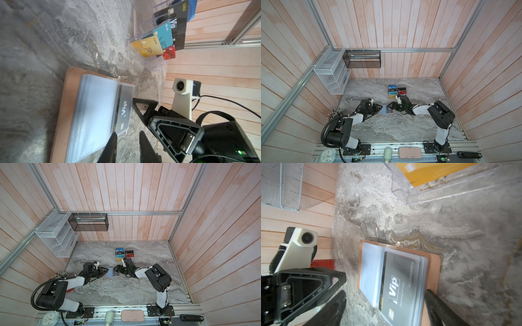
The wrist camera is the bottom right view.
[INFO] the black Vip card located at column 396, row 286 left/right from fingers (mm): right 16
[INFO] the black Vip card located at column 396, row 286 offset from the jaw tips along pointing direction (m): 0.019
